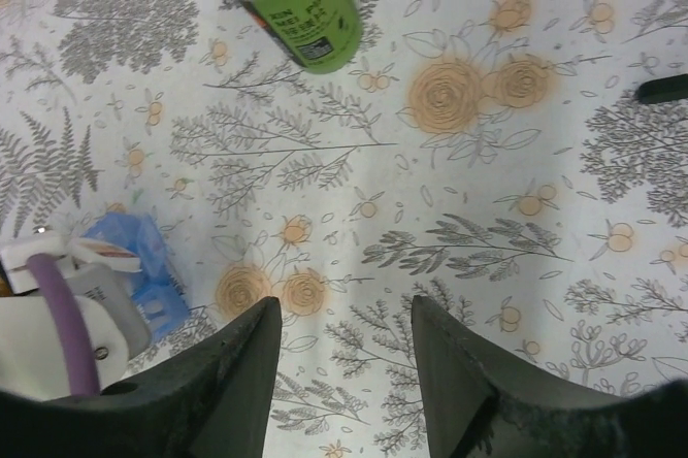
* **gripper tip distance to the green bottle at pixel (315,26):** 6.0 in.
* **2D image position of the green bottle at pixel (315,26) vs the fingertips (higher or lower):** Higher.
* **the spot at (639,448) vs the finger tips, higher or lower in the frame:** Lower.
